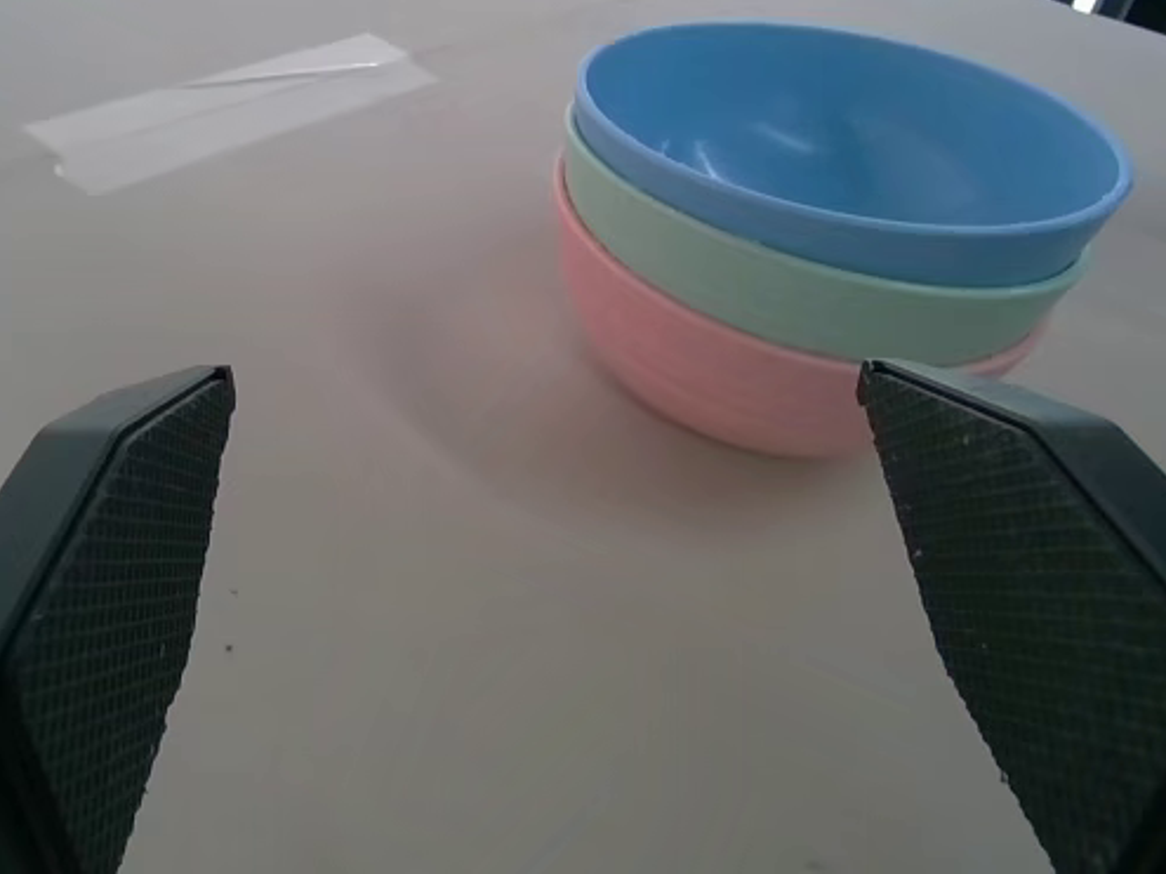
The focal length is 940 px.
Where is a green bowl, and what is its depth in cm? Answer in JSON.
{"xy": [780, 290], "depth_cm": 19.9}
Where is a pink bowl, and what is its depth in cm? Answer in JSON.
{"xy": [712, 385], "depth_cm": 21.6}
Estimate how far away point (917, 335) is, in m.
0.198
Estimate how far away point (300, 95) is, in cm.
40.1
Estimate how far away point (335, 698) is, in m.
0.186
